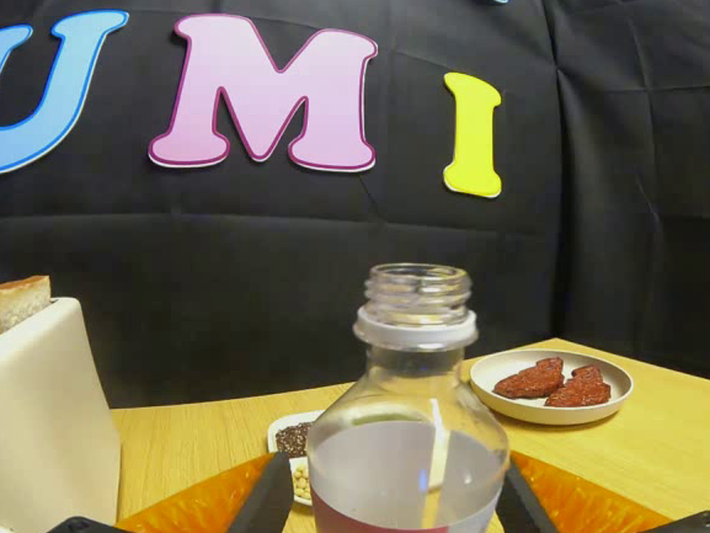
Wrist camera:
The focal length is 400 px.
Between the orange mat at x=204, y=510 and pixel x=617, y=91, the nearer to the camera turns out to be the orange mat at x=204, y=510.
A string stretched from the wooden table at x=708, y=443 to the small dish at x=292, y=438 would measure 43.7 cm.
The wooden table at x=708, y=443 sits 25.8 cm from the camera.
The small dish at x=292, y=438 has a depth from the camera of 33.4 cm.
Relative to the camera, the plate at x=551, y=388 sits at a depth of 42.4 cm.
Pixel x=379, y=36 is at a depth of 64.1 cm.
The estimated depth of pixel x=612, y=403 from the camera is 33.8 cm.
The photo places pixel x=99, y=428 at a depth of 22.8 cm.
